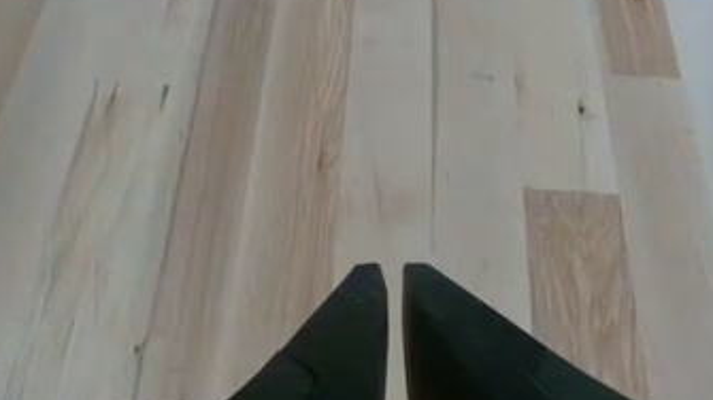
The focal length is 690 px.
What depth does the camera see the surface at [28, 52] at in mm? About 364 millimetres
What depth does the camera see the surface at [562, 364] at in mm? About 74 millimetres
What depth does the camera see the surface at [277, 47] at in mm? About 372 millimetres
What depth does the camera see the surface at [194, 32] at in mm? About 374 millimetres
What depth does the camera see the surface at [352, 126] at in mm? About 350 millimetres
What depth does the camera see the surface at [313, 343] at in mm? About 77 millimetres
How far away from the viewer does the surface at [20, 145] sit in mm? About 336 millimetres
